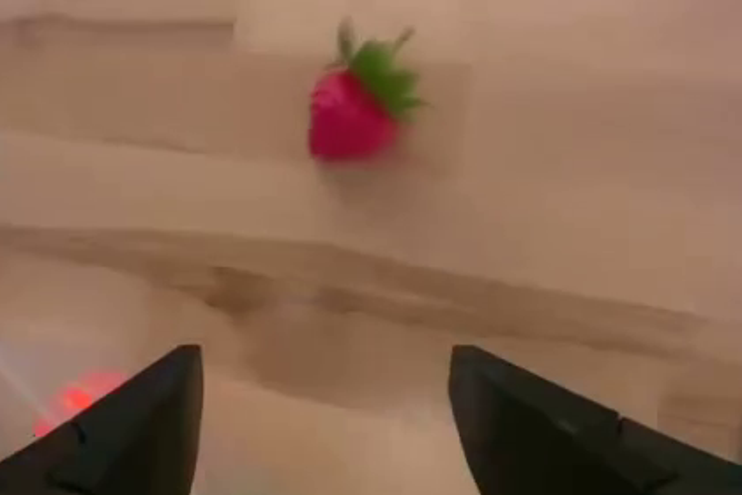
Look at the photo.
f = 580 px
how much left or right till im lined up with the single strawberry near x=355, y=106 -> 13 mm to the right, roughly.
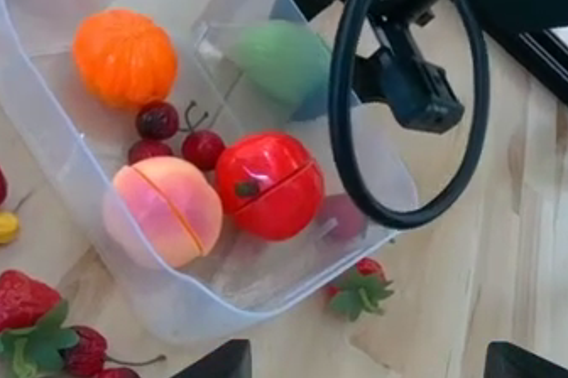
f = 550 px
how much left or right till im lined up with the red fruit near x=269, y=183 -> 37 mm to the left, roughly.
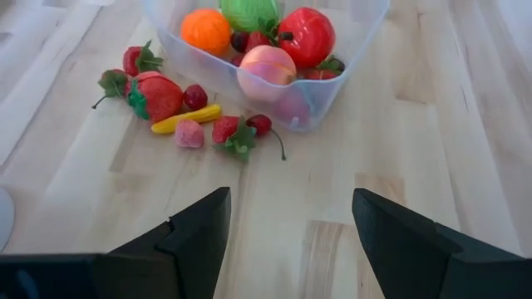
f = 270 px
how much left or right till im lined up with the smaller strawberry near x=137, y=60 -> 139 mm to the left, roughly.
